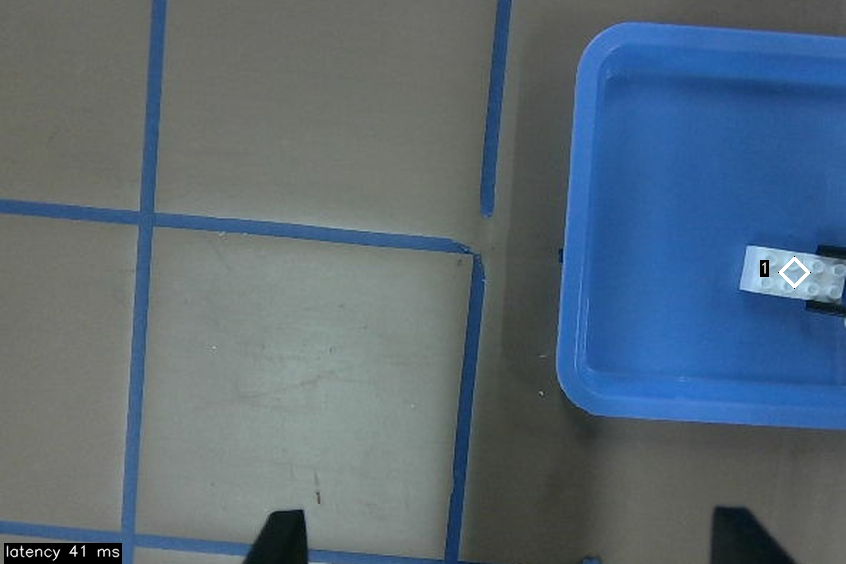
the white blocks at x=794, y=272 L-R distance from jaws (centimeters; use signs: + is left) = -22
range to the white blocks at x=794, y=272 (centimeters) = 46
